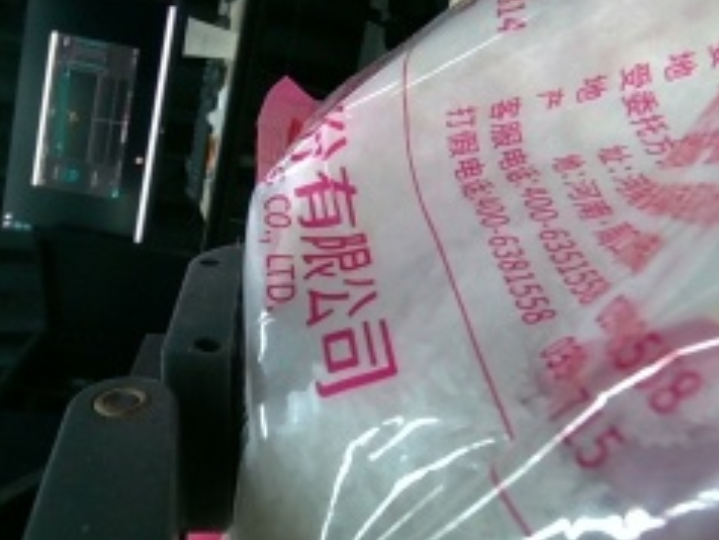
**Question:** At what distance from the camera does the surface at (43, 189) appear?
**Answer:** 157.1 centimeters.

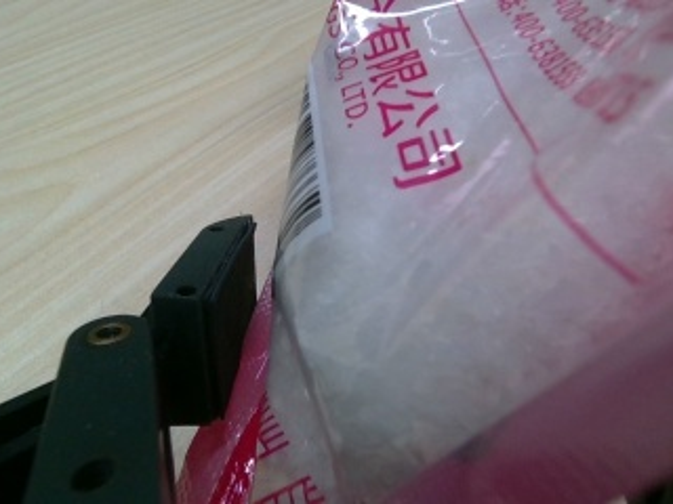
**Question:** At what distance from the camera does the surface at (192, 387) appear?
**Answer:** 7.6 centimeters.

